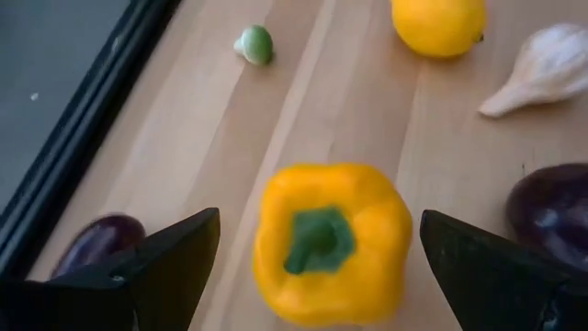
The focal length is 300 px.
Pushing the yellow pepper to the eggplant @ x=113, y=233 moves it, in depth from the camera, farther
In the image, the yellow pepper is, relative to the eggplant, on the right.
